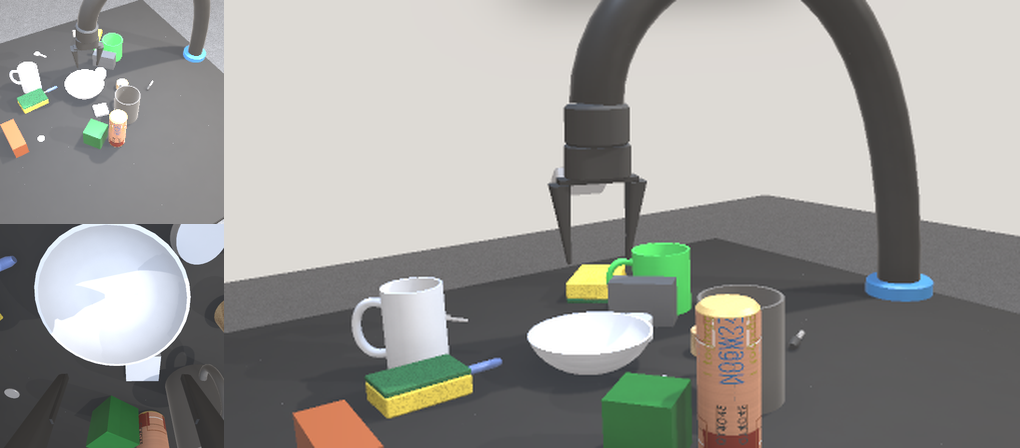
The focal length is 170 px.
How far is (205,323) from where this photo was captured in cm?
20.3

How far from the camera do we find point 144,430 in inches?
11.16

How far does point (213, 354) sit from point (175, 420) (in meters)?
0.101

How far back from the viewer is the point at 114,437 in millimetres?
254

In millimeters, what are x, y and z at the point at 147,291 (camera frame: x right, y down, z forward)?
(38, -48, 184)

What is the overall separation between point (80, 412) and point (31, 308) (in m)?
0.213

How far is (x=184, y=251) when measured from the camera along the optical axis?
13.9 cm

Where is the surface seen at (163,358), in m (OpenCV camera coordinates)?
(0.073, 0.032, 0.240)

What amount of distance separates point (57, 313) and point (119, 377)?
0.450ft

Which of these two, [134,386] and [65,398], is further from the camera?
[65,398]

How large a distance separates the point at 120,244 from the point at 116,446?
10.86 inches

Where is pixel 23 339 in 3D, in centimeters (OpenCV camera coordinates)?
(-11.7, 0.5, 24.2)

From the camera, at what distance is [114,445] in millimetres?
268

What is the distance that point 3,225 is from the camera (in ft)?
0.552

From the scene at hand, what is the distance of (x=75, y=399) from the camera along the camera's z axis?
30.8 cm

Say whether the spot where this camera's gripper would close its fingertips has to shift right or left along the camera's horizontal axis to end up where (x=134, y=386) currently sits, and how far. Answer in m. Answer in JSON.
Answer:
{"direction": "right", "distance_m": 0.029}

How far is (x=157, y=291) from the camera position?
7.02 inches

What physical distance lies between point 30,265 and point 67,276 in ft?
0.144

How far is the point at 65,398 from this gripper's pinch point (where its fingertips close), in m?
0.244

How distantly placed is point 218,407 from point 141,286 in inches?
6.19

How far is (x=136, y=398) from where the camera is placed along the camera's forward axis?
0.295 m
